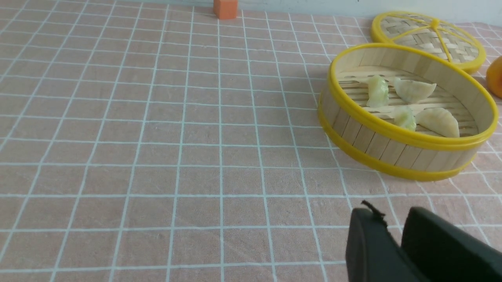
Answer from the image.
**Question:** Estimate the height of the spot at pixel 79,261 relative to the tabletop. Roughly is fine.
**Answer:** Approx. 0 centimeters

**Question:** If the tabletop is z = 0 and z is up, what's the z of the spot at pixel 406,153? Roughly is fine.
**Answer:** Approx. 4 centimeters

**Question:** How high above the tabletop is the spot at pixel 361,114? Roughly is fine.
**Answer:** Approx. 6 centimeters

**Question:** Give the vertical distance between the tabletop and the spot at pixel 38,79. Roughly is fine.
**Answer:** Approx. 0 centimeters

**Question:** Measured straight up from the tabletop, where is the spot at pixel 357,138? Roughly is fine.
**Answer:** Approx. 3 centimeters

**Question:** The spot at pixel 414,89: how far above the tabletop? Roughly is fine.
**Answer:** Approx. 5 centimeters

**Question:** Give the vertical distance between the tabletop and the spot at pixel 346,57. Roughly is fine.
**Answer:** Approx. 6 centimeters

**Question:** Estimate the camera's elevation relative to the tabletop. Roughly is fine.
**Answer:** Approx. 31 centimeters

